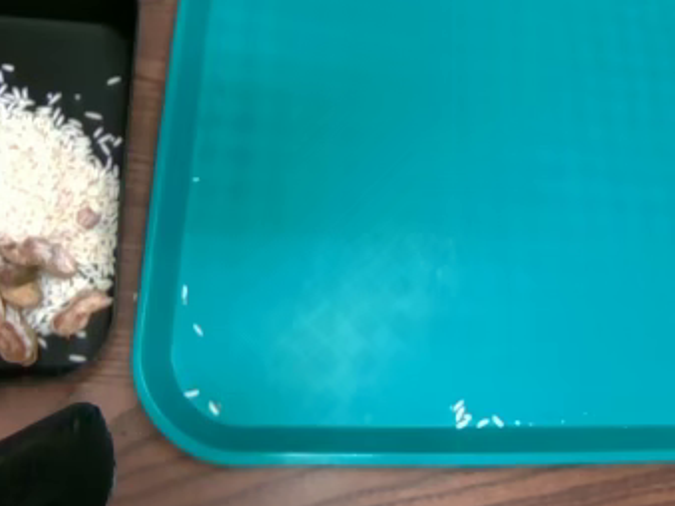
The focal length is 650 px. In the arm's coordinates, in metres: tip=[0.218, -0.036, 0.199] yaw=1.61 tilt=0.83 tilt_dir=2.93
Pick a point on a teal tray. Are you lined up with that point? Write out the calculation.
Teal tray: at (514, 228)
Going straight down, the gripper lands at: (296, 436)
Error right in the image ≈ 0.106 m
Error up in the image ≈ 0.105 m
Image right, in the arm's axes = (cos(yaw), sin(yaw)) = (cos(1.61), sin(1.61)) = (-0.039, 0.999)
Image up, in the arm's axes = (-sin(yaw), cos(yaw)) = (-0.999, -0.039)
Move = error right × image right + error up × image up = 0.106 × (-0.039, 0.999) + 0.105 × (-0.999, -0.039) = (-0.109, 0.102) m
New position = tip + move = (0.218, -0.036) + (-0.109, 0.102) = (0.109, 0.066) m
Distance to move = √((-0.109)² + 0.102²) = 0.149 m
Lined up (within 0.02 m)? 0.149 ≥ 0.02, so no
